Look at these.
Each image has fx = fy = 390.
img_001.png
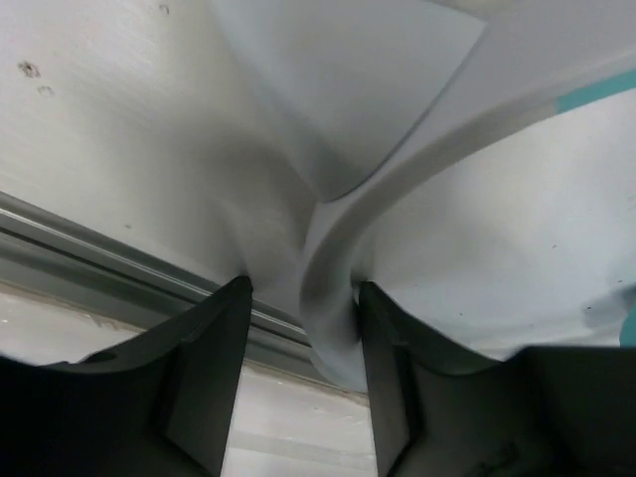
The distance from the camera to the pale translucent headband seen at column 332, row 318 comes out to 0.14 meters.
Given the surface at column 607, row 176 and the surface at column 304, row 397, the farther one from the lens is the surface at column 304, row 397.
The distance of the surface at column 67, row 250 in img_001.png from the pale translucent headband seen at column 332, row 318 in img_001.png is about 0.10 meters.
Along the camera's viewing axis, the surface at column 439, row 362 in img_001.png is 0.07 meters out.
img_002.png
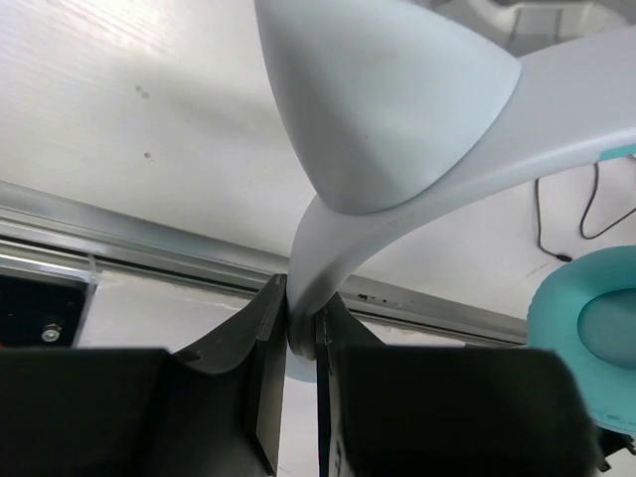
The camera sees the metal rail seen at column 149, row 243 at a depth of 0.29 meters.
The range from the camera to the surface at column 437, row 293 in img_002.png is 0.43 meters.
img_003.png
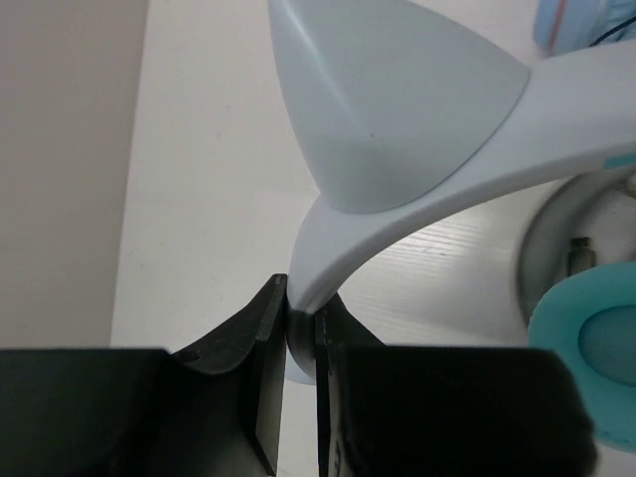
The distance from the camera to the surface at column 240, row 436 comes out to 0.06 meters.
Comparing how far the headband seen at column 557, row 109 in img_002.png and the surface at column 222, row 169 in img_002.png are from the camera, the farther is the surface at column 222, row 169 in img_002.png.
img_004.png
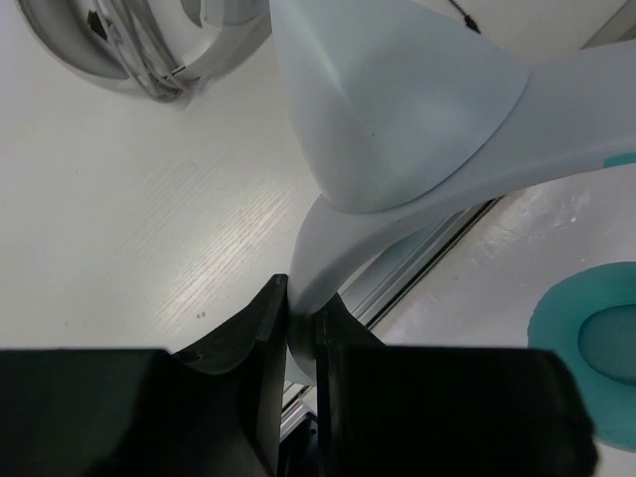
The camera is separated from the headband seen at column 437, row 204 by 0.08 meters.
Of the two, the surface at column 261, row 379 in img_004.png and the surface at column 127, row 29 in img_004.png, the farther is the surface at column 127, row 29 in img_004.png.
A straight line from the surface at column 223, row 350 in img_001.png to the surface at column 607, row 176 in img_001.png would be 0.12 meters long.
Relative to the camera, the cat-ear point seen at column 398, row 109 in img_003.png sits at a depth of 0.08 meters.
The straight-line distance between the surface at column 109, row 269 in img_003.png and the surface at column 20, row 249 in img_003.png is 0.11 meters.
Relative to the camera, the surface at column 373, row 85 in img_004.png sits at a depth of 0.07 meters.
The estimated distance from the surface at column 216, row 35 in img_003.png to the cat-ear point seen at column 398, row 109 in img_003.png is 0.46 meters.
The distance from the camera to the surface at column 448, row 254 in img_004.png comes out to 0.37 meters.
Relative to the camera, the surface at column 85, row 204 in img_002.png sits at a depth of 0.26 meters.
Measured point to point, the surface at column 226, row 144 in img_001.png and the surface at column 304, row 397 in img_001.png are 0.17 meters apart.
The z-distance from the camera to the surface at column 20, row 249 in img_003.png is 0.43 meters.
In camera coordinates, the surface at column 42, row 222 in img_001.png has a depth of 0.12 meters.
